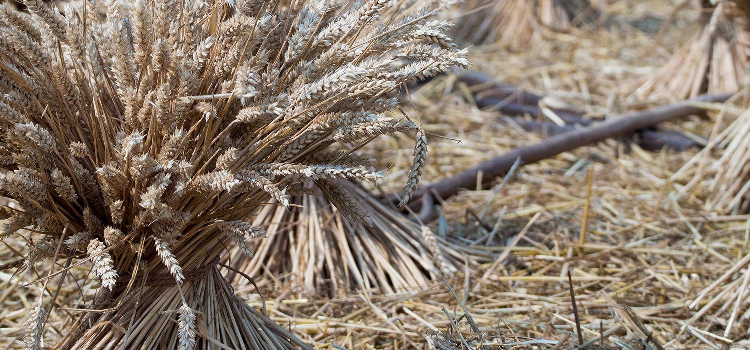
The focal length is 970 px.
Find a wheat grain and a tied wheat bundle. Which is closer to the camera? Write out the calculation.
Wheat grain: at (415, 169), depth ≈ 97.9 cm
Tied wheat bundle: at (349, 247), depth ≈ 149.5 cm
Depths: 97.9 < 149.5
Closer to the camera: wheat grain
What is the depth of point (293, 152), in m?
1.01
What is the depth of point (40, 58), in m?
0.99
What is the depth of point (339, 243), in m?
1.49
